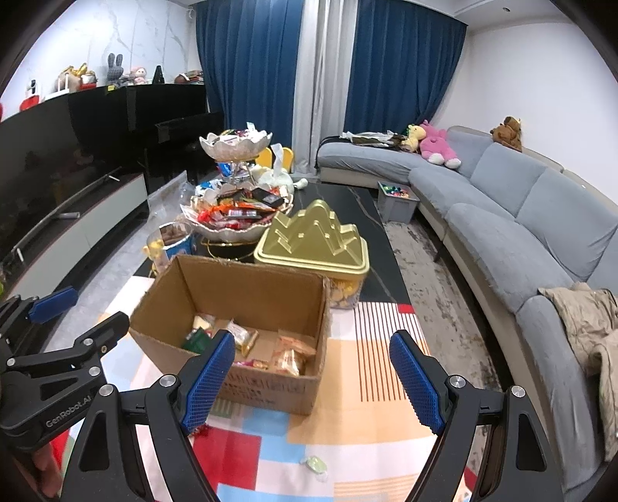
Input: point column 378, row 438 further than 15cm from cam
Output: yes
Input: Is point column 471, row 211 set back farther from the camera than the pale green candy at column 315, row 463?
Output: yes
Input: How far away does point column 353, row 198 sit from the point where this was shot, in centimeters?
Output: around 94.4cm
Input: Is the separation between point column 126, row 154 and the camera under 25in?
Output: no
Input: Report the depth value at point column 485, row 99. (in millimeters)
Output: around 1486mm
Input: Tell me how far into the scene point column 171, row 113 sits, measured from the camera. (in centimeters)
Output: around 161.0cm
